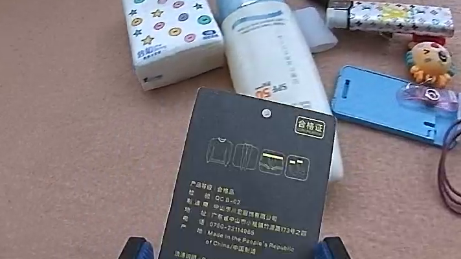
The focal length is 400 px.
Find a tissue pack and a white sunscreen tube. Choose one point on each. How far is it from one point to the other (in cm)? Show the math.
Tissue pack: at (169, 28), depth ≈ 22.7 cm
White sunscreen tube: at (269, 57), depth ≈ 21.1 cm
Offset across the image ≈ 6.1 cm
Depth offset = 22.7 - 21.1 = 1.6 cm
Distance = √(offset across the image² + depth offset²) = √(6.1² + 1.6²) = 6.3 cm
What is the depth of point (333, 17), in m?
0.232
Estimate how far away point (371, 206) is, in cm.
19.7
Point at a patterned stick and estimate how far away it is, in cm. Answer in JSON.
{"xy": [392, 16], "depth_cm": 22.2}
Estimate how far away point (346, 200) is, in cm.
20.0
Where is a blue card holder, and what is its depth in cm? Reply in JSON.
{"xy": [386, 103], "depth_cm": 21.7}
